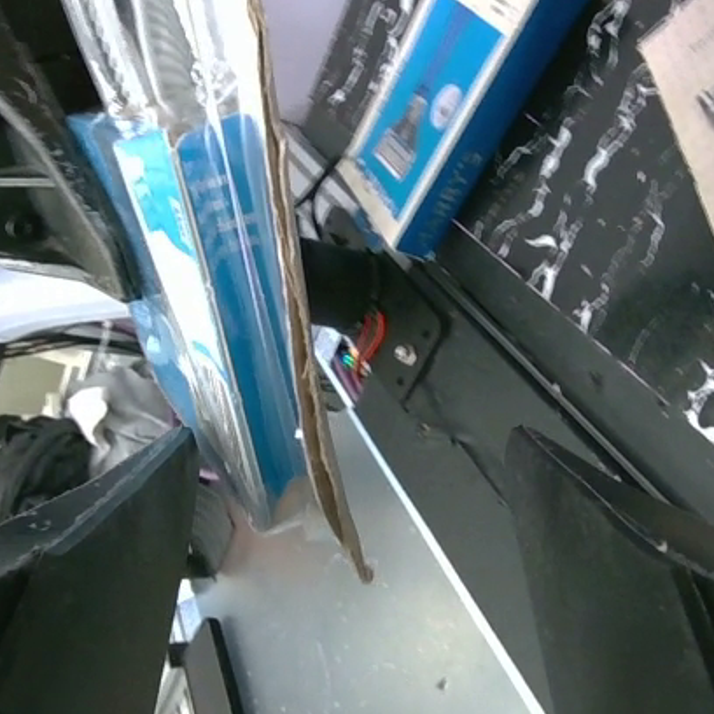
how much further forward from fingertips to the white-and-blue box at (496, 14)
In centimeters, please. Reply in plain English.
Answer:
About 33.2 centimeters.
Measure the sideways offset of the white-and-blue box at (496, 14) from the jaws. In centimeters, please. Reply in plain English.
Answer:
Something like 8.6 centimeters right.
